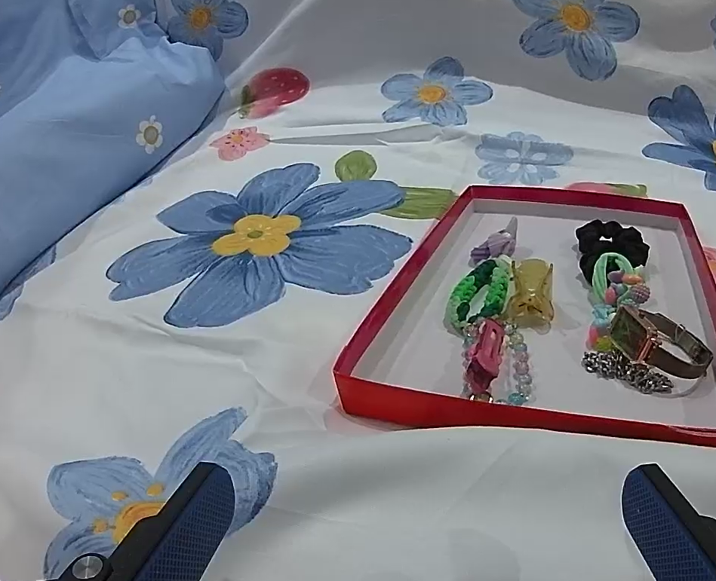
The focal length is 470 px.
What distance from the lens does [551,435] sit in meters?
0.164

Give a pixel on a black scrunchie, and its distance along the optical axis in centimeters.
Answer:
(613, 238), 33.6 centimeters

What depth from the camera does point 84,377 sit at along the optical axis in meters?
0.281

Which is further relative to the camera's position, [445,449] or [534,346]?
[534,346]

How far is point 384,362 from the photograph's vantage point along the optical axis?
27.5 centimetres

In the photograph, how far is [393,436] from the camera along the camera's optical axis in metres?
0.170

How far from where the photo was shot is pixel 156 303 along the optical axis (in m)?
0.353

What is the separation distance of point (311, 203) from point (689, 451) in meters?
0.394

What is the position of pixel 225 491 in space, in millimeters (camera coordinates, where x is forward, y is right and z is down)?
(103, -34, 48)

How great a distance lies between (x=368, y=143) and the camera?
22.09 inches

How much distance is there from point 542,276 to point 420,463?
0.544 feet

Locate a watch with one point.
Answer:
(658, 340)

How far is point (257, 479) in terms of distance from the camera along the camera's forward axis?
0.482ft

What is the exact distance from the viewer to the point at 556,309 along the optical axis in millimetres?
295

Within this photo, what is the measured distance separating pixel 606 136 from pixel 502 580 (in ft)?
1.832

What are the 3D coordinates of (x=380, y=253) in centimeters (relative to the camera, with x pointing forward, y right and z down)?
(37.7, 1.8, -3.0)

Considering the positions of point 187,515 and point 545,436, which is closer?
point 187,515

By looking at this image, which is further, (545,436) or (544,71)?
(544,71)

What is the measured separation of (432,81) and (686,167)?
350 millimetres

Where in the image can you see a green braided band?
(471, 291)
